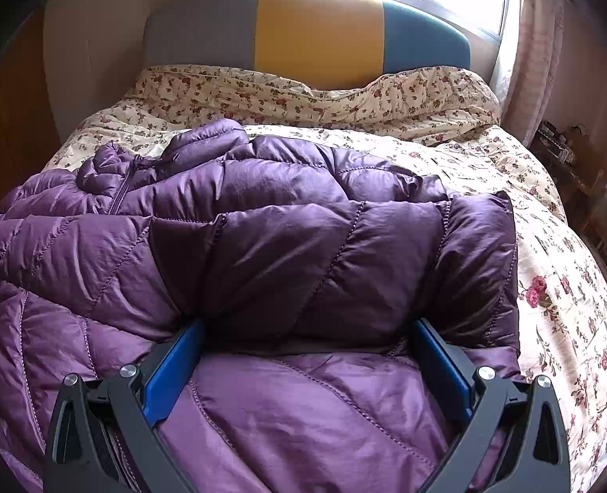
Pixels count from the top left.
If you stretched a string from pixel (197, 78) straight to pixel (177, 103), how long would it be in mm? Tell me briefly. Around 95 mm.
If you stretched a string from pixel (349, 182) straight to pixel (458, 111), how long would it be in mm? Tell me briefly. Around 758 mm.
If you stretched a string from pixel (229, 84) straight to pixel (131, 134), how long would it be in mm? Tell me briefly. Around 295 mm.
